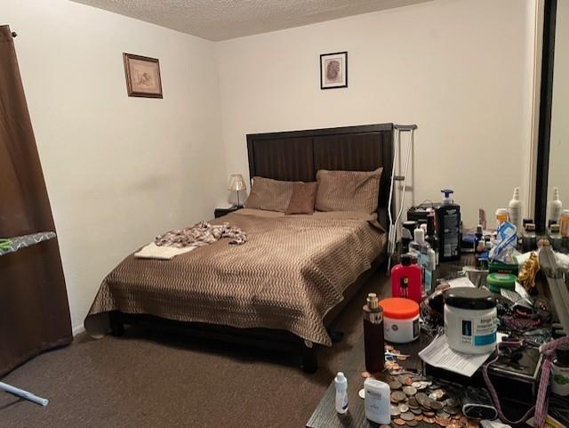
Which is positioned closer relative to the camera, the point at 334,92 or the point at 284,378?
the point at 284,378

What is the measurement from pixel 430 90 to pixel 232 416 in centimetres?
299

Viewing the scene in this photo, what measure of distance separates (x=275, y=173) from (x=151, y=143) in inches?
49.4

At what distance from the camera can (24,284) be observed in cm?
247

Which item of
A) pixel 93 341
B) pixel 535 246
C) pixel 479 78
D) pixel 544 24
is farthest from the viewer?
pixel 479 78

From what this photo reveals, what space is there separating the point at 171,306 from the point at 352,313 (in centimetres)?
123

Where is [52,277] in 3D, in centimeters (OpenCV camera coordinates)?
(-148, 40, 262)

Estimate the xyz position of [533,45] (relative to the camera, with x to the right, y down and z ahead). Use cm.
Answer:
(128, -86, 211)

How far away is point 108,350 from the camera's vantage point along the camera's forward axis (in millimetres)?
2582

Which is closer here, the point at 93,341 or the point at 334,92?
the point at 93,341

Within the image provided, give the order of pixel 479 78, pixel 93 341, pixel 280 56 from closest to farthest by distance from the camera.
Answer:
pixel 93 341 < pixel 479 78 < pixel 280 56

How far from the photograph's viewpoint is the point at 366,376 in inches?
41.2

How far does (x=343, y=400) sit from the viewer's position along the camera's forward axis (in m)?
0.93

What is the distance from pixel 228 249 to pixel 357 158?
1.75 meters

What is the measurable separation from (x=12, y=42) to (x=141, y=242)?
66.7 inches

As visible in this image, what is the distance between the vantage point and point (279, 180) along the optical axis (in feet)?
13.6

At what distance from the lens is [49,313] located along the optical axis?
2.62m

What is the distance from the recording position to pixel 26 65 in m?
2.58

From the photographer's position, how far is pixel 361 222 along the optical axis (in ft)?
10.5

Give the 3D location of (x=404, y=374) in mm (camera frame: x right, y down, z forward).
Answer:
(304, 403, 1032)

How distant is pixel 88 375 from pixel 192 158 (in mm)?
2239

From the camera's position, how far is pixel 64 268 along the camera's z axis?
2842 millimetres

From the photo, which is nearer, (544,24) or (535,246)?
(535,246)
